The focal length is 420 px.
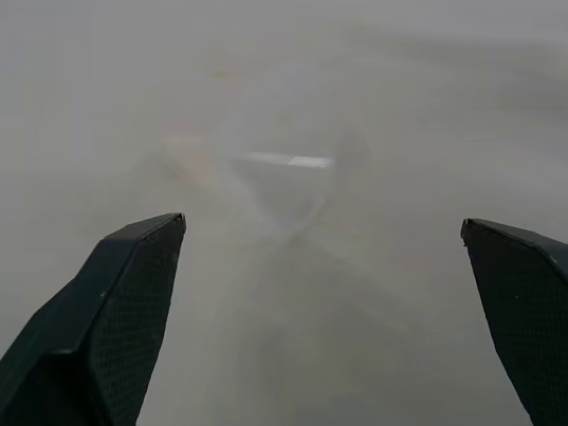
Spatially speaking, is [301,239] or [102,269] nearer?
[102,269]

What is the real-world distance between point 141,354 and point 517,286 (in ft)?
0.230

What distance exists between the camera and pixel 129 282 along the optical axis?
6.9 cm

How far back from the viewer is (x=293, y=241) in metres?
0.151

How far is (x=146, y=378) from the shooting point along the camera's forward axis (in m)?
0.077

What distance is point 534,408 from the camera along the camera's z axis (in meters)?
0.070

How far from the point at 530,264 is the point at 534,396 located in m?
0.023

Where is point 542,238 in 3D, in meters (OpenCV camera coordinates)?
(0.048, 0.005, 0.076)

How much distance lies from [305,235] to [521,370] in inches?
3.48

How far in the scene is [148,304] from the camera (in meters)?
0.079

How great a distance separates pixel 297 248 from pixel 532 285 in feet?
0.282

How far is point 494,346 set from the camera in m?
0.085

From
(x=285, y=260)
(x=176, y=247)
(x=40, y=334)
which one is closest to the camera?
(x=40, y=334)

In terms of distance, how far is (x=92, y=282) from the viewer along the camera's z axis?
0.212ft

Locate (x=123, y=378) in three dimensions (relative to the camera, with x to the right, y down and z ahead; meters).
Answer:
(-0.026, 0.026, 0.067)

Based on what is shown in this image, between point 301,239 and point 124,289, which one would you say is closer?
point 124,289

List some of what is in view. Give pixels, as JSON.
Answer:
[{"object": "funnel", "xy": [286, 188]}, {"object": "pale tabletop", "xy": [83, 76]}]

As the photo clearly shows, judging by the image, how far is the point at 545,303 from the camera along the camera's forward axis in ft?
0.228
